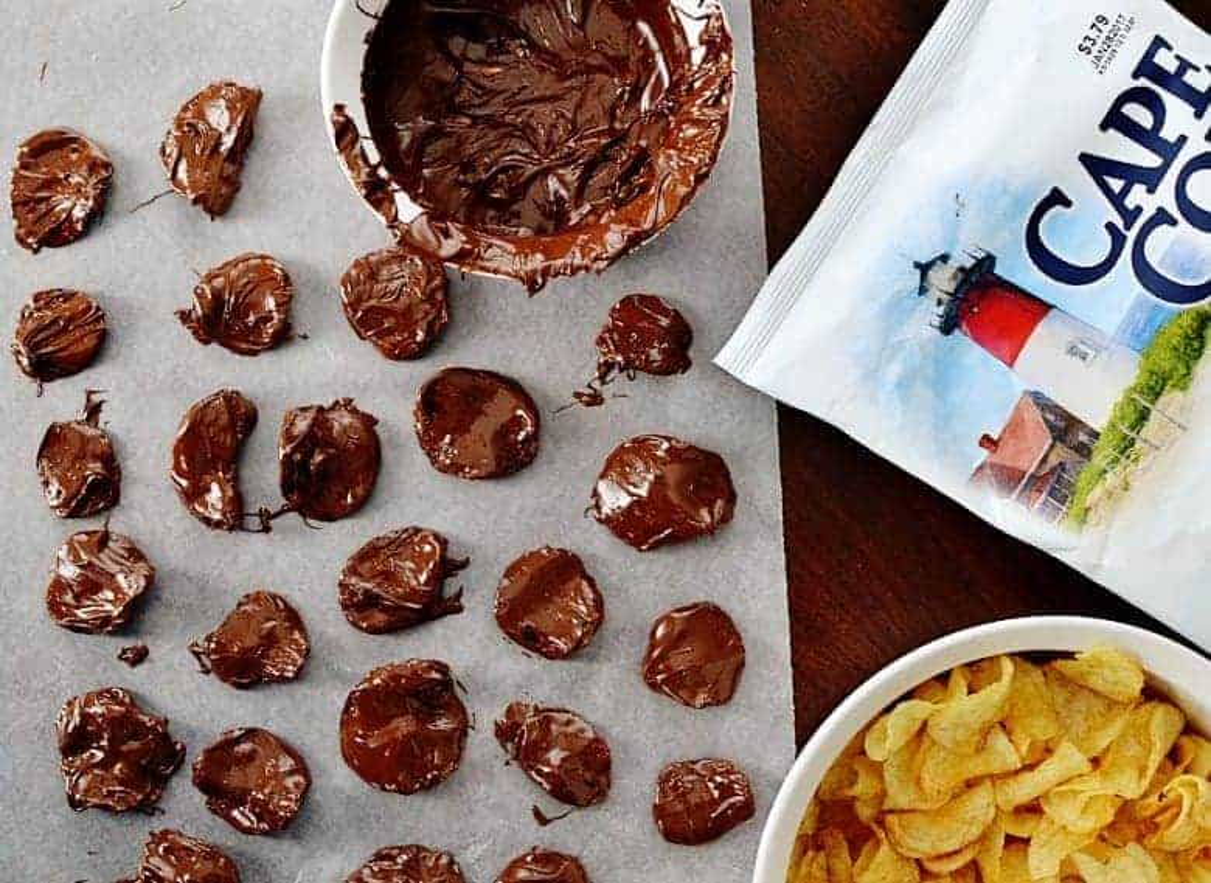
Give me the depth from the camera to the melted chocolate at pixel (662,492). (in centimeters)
86.7 centimetres
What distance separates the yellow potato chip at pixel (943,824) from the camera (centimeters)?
82.7 centimetres
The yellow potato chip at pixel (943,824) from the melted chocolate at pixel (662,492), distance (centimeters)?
15.7 centimetres
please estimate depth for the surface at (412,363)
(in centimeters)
87.7 centimetres
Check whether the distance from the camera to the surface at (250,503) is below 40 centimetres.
no
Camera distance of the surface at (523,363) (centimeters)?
87.9 centimetres
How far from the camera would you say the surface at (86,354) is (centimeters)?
87.0 centimetres
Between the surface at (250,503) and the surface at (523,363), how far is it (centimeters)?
11.4 centimetres
